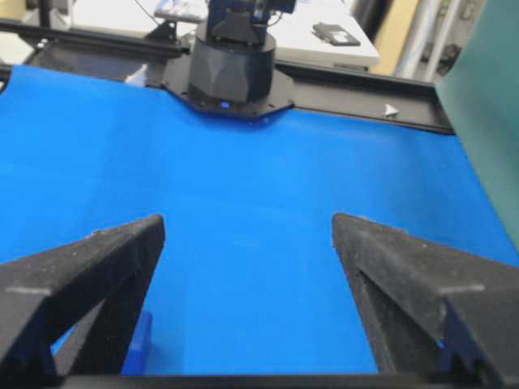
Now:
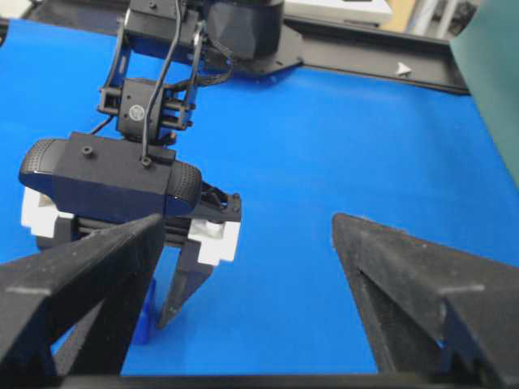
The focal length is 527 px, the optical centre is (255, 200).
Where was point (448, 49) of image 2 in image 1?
[434, 92]
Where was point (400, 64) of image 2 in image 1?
[387, 106]
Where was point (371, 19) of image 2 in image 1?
[358, 62]
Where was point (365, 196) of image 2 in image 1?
hidden
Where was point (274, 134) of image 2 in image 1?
[267, 173]
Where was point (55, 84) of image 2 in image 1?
[55, 127]
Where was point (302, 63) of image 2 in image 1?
[293, 105]
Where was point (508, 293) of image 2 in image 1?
on the gripper
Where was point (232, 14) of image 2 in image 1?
[225, 59]
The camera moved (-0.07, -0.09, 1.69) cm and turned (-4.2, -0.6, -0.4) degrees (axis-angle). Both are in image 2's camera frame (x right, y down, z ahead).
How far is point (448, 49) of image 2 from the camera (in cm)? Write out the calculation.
Match in image 1: (434, 92)
Lens distortion: small
Corrected for the turn = (434, 92) rotated by (4.2, 0.6, 0.4) degrees = (444, 52)
Disparity in x = 444 - 448 = -4 px, too small to triangulate
Depth: about 84.0 cm
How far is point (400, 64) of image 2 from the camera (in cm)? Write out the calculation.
Match in image 1: (387, 106)
Lens distortion: small
Corrected for the turn = (387, 106) rotated by (4.2, 0.6, 0.4) degrees = (396, 66)
Disparity in x = 396 - 400 = -4 px, too small to triangulate
Depth: about 78.5 cm
